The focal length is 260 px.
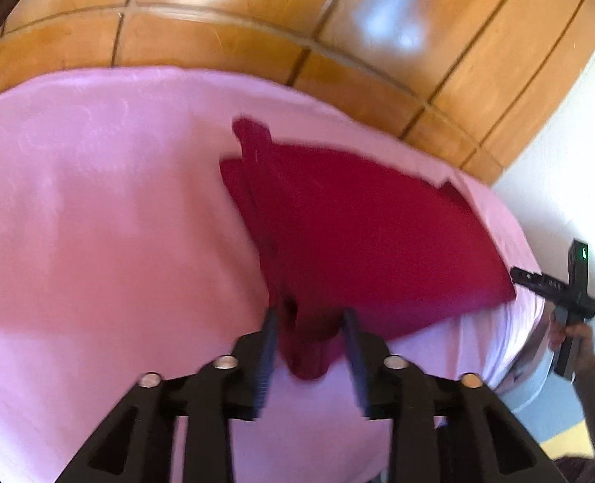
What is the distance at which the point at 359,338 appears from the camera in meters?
0.093

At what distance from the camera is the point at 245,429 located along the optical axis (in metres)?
0.111

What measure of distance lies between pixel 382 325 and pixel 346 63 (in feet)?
1.821

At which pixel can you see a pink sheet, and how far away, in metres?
(103, 224), 0.152 metres

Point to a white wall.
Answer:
(582, 140)

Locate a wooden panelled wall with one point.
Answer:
(270, 28)

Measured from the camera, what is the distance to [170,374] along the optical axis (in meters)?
0.114

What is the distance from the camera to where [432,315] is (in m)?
0.204

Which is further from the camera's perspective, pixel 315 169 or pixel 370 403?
pixel 315 169

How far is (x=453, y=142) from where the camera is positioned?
2.424ft

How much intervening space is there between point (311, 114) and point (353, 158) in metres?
0.213

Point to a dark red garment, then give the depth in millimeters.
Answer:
(353,232), 215 millimeters

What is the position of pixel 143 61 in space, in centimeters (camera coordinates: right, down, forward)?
(-29.7, -34.5, 33.2)

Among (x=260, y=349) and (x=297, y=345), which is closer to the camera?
(x=260, y=349)

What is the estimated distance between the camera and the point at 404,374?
67 mm

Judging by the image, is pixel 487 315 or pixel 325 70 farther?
pixel 325 70

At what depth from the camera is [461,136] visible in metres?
0.720

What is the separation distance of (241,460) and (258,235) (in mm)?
151

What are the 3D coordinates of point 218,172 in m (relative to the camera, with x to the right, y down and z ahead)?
(-0.077, -0.068, 0.237)

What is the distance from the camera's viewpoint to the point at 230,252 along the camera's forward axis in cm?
18.6

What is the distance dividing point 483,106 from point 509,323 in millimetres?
740
